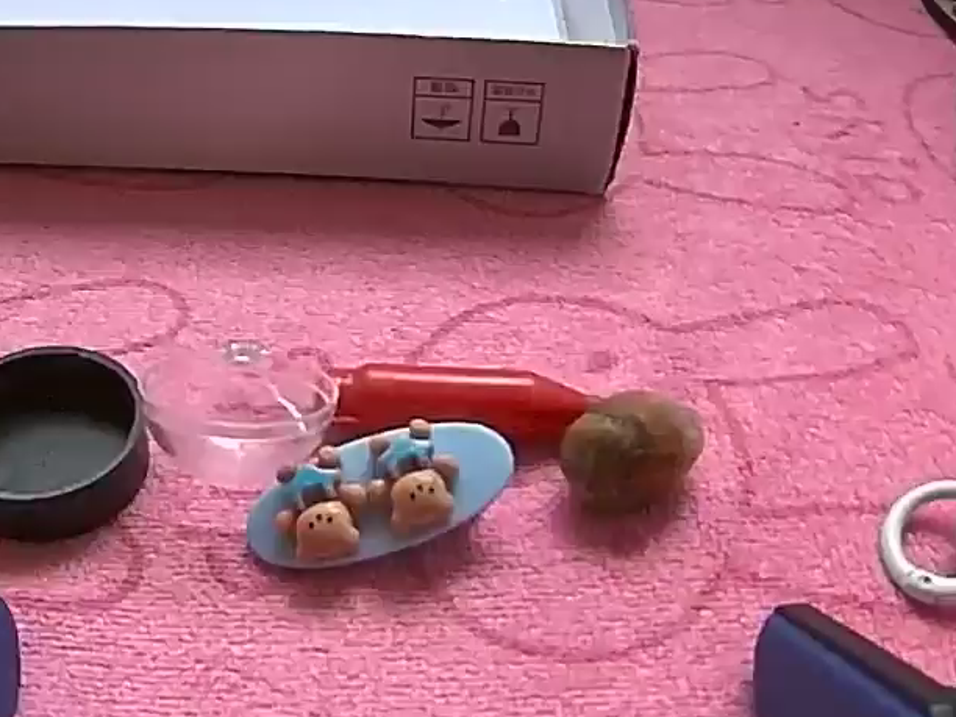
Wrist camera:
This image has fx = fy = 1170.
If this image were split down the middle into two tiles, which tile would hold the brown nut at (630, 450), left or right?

Right.

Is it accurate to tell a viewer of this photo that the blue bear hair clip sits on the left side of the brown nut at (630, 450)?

Yes.

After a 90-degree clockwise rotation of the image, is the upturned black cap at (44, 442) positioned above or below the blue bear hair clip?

Above.

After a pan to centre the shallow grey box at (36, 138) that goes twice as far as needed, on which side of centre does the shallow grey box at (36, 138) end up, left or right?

Right.

